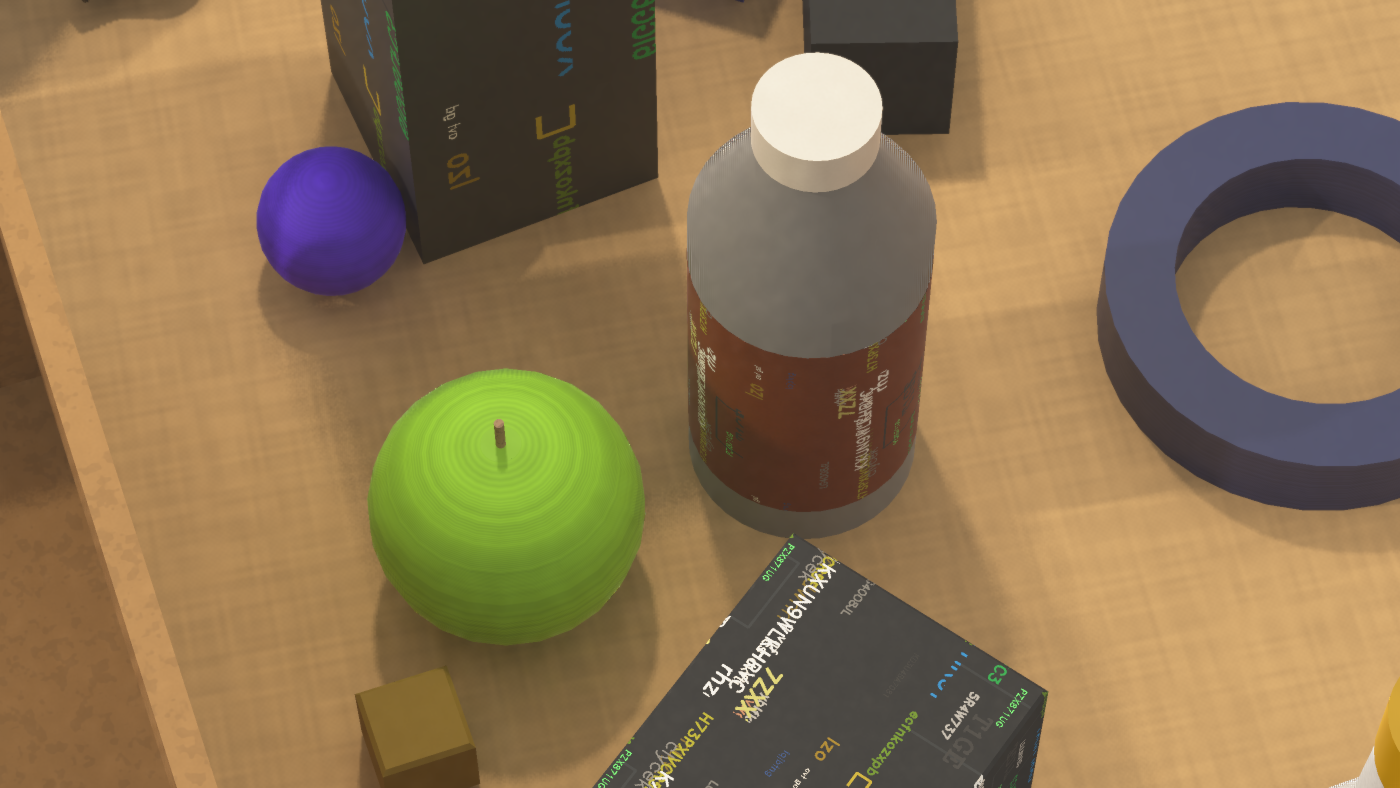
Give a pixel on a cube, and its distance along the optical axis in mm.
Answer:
(418, 733), 933 mm

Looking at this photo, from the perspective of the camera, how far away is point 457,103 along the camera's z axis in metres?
0.972

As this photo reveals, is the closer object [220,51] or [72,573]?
[72,573]

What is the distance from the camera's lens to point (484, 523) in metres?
0.922

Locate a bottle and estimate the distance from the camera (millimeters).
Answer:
[807, 306], 892 millimeters

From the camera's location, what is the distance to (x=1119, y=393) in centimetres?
100.6

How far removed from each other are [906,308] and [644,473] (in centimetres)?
11.8

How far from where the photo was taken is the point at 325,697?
0.965 meters

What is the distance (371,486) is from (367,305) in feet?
0.295

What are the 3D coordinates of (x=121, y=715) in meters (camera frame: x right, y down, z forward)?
(-0.146, 0.081, 0.959)

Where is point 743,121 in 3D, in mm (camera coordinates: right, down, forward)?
(12, -76, 1053)

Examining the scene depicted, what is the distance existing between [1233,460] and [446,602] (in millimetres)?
208

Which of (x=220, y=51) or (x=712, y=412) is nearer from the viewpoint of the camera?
(x=712, y=412)

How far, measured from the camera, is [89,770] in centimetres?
95.1

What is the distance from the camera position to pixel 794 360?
35.78 inches

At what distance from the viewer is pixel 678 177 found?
41.10 inches

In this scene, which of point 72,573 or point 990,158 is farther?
point 990,158

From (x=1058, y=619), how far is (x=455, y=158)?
197 mm

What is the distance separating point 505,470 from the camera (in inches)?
36.41
